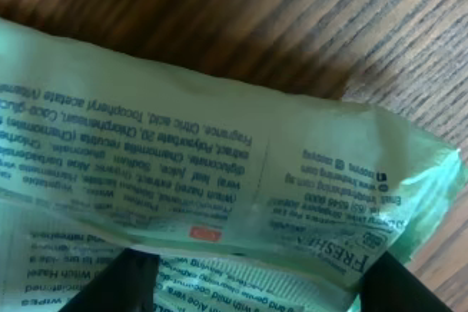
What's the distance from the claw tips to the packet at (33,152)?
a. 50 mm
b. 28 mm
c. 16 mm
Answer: a
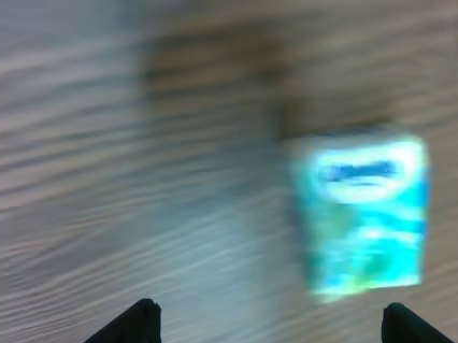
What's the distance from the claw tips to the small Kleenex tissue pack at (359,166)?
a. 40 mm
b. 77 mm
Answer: b
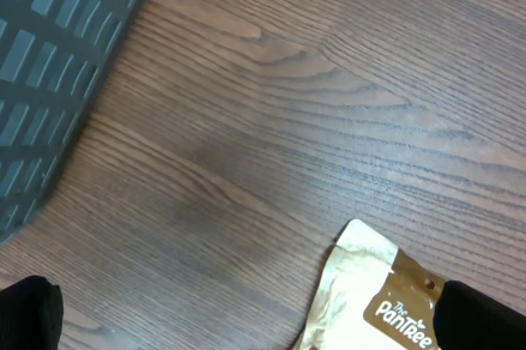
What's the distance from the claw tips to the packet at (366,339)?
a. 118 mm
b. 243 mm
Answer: b
